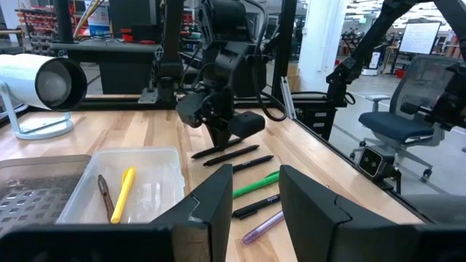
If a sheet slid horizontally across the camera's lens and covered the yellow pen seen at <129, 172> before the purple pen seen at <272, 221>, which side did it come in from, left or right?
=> left
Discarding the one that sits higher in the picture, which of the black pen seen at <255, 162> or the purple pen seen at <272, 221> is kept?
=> the purple pen
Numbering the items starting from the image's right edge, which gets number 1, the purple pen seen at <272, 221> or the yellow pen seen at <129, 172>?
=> the purple pen
